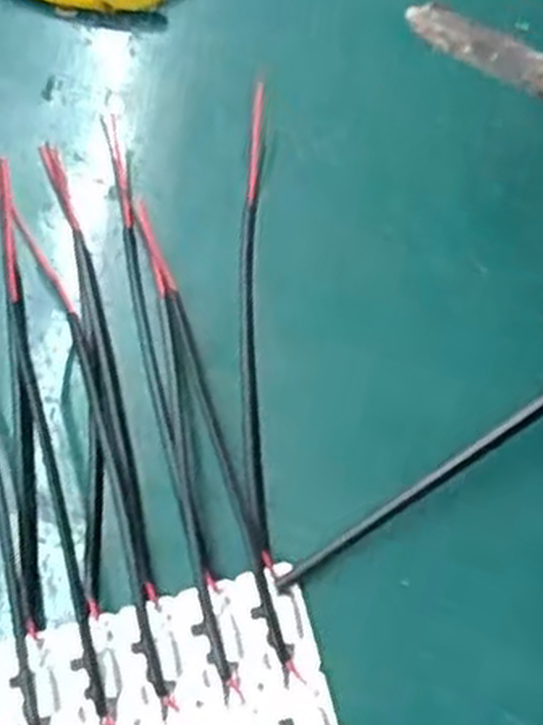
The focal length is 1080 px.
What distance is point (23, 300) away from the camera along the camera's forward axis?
40.9 cm

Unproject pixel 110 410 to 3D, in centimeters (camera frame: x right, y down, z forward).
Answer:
(-5.7, 1.6, 38.7)

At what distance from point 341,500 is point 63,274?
5.30 inches

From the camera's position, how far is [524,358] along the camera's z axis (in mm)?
391

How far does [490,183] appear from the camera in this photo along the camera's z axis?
418 mm

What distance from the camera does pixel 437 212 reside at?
41.7 centimetres

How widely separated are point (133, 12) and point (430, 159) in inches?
5.88

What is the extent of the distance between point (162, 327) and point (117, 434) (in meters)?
0.043

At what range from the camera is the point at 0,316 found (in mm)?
405

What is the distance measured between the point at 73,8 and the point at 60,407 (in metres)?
0.189

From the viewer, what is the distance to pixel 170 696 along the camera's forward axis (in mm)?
347

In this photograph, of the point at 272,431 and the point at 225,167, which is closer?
the point at 272,431

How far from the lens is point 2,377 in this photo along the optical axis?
1.290ft

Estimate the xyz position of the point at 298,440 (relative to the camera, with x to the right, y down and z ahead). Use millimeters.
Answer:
(9, 27, 387)

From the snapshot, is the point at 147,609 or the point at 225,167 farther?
the point at 225,167

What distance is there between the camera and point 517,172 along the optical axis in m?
0.418

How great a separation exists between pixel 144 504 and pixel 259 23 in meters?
0.218

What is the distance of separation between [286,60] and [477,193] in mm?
103

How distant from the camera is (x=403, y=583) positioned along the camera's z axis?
358mm

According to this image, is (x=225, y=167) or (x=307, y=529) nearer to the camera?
(x=307, y=529)

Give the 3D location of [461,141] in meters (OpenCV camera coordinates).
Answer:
(0.076, -0.089, 0.430)
